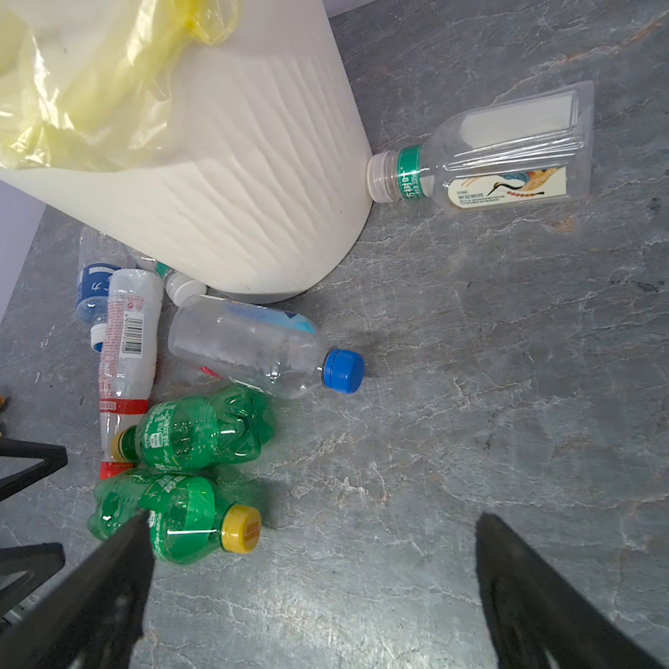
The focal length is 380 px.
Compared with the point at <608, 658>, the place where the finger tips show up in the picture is higher.
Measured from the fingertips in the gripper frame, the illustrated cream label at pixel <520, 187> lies 151 millimeters to the right, 48 millimeters up and 215 millimeters forward.
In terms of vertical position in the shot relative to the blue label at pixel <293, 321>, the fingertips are further down.
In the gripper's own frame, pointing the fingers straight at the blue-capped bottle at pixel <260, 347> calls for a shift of 37 millimeters to the left and 59 millimeters down.
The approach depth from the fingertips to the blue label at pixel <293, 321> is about 205 millimeters.
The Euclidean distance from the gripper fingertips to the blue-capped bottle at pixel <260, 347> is 202 millimeters.
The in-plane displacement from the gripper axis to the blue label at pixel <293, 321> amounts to 12 millimeters to the left and 46 millimeters down.
